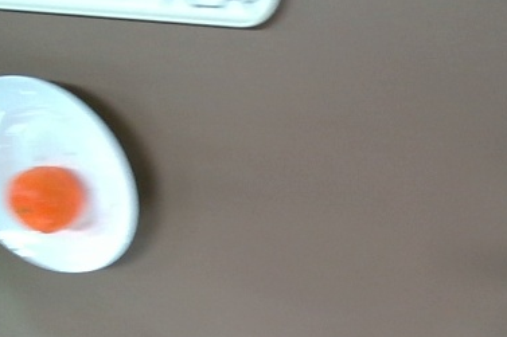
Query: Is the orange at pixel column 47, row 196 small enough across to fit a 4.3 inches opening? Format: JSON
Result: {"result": true}
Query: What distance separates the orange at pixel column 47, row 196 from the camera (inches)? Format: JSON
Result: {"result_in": 21.5}
